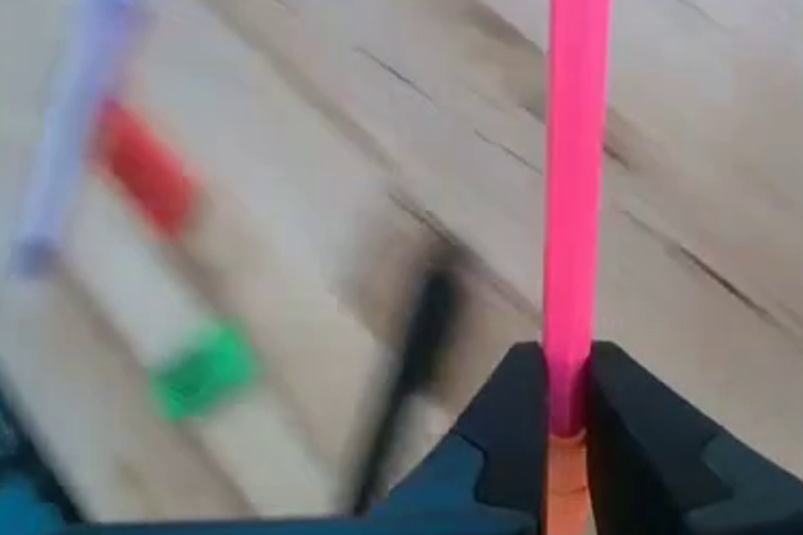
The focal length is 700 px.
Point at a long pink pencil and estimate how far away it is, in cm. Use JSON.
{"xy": [570, 319], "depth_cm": 9.4}
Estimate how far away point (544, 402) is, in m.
0.083
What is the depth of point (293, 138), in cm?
19.1
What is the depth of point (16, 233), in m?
0.279
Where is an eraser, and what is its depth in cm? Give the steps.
Location: (213, 370)
Endpoints: (187, 351), (222, 398)
Size in the image = sqrt((222 - 187)**2 + (398 - 351)**2) = 59 px
Real size ~ 2.0 cm
Distance from the camera = focal length * real size / size in the image = 700 * 2.0 / 59 = 23.7 cm
